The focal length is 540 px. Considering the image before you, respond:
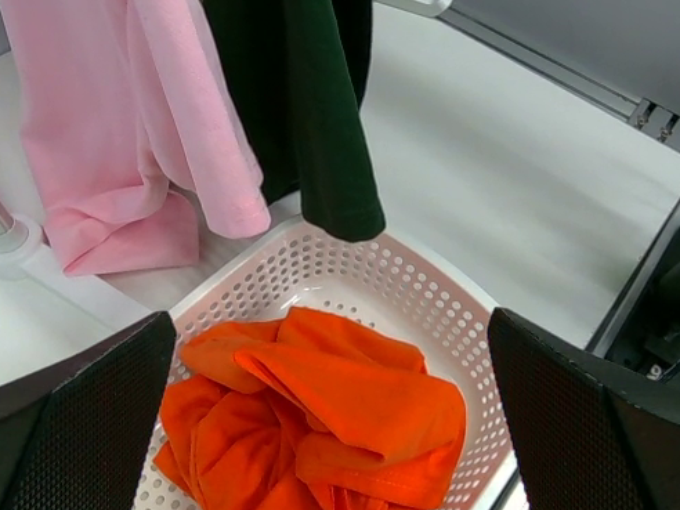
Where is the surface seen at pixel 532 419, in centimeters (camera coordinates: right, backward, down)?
(4.1, -11.6, 3.5)

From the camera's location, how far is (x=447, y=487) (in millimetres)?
364

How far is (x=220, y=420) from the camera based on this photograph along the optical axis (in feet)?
1.197

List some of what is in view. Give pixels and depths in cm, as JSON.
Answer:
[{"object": "white perforated basket", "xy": [441, 293], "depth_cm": 42.8}, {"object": "crumpled orange t-shirt", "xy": [317, 445], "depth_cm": 33.4}]

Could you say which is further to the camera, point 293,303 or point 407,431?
point 293,303

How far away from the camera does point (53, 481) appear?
0.086 m

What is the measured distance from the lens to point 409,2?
706mm

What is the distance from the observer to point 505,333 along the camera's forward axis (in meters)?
0.135

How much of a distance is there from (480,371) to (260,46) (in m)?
0.294

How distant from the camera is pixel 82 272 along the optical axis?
471 mm

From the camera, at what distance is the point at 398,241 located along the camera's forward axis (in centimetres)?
42.9

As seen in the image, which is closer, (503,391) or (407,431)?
(503,391)

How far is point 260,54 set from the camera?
0.297 m

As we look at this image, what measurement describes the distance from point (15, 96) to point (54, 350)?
0.326 m

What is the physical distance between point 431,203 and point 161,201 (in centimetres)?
26.7

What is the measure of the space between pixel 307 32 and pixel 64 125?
0.313 meters

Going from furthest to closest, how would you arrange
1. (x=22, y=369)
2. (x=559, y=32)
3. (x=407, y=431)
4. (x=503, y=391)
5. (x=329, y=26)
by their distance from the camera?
(x=559, y=32) → (x=22, y=369) → (x=407, y=431) → (x=329, y=26) → (x=503, y=391)

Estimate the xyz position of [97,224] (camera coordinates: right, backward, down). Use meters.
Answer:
(-0.217, -0.479, -0.027)
